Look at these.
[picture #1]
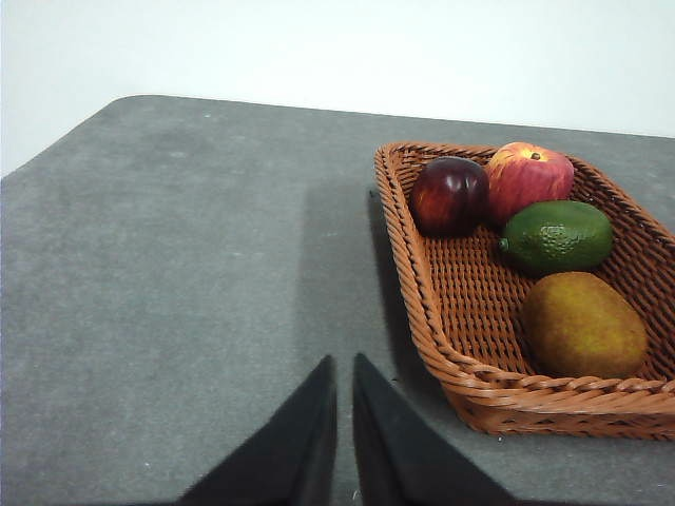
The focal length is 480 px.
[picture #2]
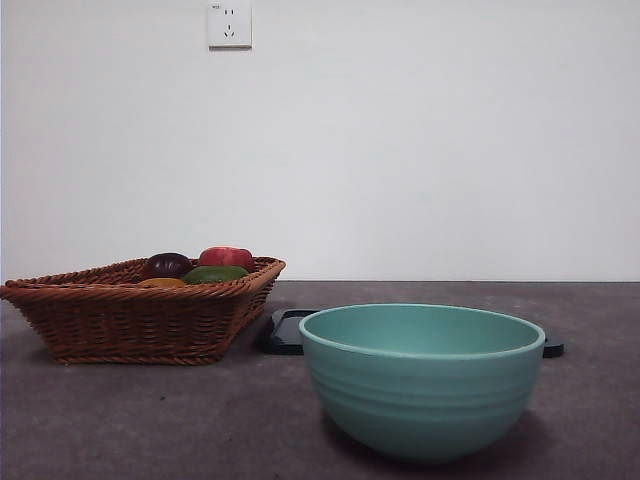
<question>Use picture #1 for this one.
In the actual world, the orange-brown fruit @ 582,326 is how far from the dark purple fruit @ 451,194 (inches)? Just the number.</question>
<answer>5.9</answer>
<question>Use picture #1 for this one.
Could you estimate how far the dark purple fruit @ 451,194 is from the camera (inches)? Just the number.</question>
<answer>14.4</answer>
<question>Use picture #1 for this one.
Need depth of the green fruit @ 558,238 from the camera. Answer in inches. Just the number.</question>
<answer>13.0</answer>
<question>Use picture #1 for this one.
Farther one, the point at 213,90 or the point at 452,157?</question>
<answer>point at 213,90</answer>
